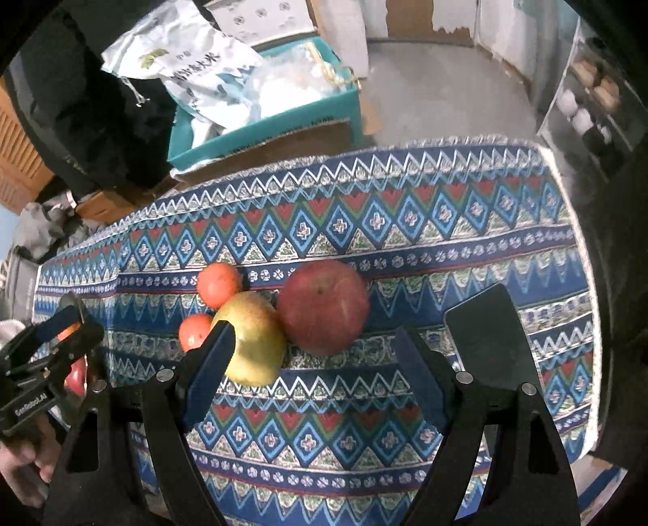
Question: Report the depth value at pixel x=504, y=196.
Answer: 19.9 centimetres

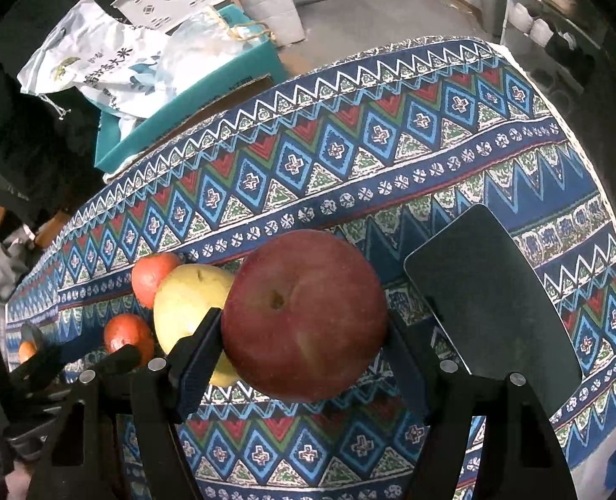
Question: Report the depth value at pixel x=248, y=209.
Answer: 20.0 centimetres

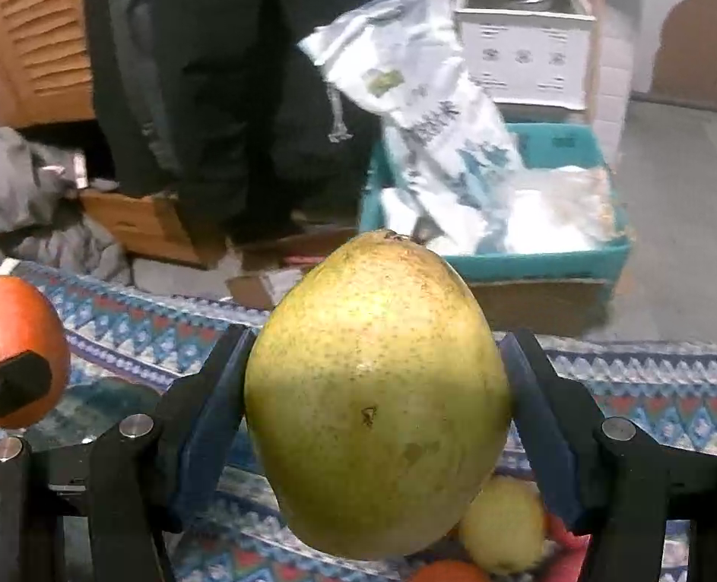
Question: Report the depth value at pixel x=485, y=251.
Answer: 59.5 centimetres

